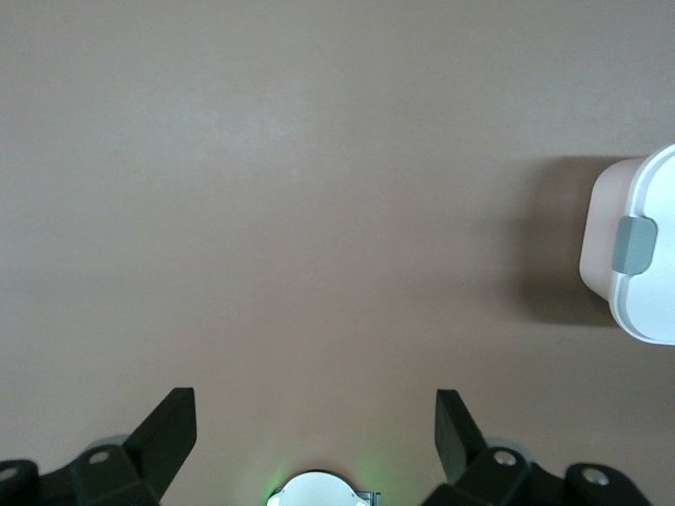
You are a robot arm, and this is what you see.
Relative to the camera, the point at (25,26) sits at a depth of 592 millimeters.
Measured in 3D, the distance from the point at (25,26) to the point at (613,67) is 836 millimeters.
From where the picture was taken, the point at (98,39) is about 589 millimeters away.
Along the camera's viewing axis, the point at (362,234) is 626 millimeters out.
